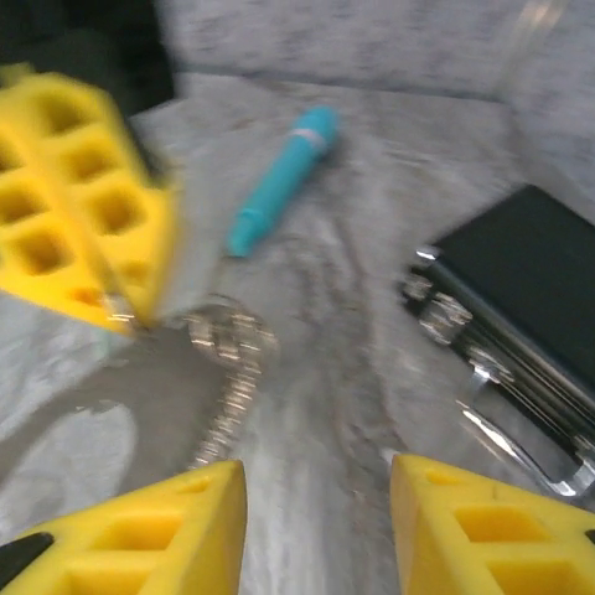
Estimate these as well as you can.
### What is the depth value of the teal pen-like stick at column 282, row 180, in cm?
45.6 cm

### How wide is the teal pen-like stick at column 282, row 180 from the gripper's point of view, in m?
0.035 m

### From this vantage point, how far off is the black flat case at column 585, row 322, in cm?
36.9 cm

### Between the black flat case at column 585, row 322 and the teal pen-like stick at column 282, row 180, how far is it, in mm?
285 mm

